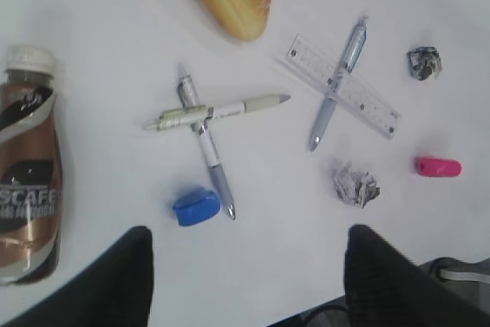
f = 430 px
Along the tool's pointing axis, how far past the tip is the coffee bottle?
About 16.2 centimeters

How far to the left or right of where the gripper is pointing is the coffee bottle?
Left by 15.5 centimeters

